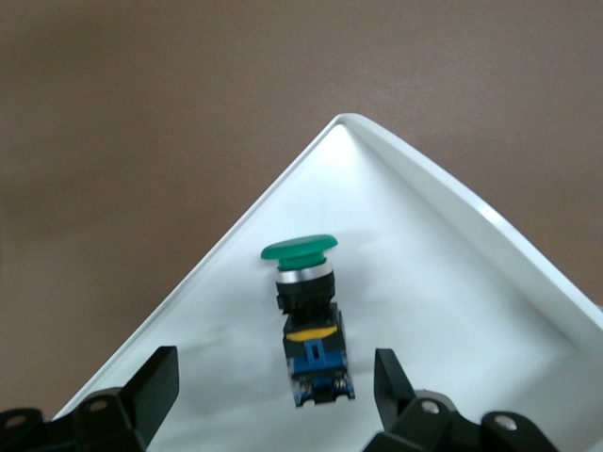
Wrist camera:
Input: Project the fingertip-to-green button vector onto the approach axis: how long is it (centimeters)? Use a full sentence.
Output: For the fingertips to be even with the green button, the arm must advance 1.7 cm.
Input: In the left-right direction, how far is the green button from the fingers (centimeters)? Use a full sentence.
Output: Relative to the jaws, the side-to-side position of the green button is 0.9 cm right.
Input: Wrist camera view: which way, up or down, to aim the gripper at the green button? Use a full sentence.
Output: In the camera picture, the vertical way to aim at the green button is up.
